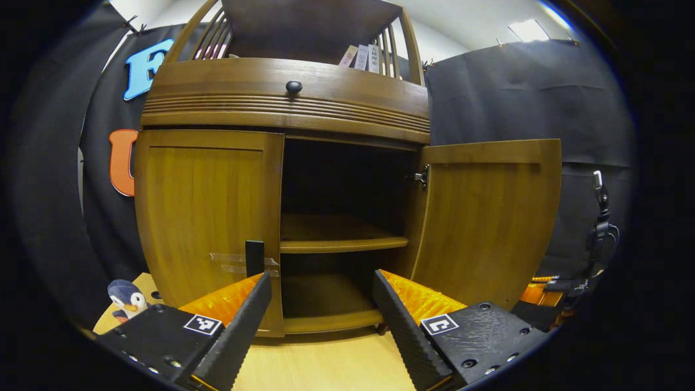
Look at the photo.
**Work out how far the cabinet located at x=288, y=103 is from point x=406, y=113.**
22.2 cm

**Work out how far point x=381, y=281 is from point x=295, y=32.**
81.0 cm

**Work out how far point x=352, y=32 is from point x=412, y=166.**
58.8 cm

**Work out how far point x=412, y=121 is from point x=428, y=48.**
125.4 cm

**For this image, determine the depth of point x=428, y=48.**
101.8 cm

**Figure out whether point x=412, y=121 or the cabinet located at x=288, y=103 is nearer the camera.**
the cabinet located at x=288, y=103

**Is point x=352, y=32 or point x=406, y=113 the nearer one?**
point x=406, y=113

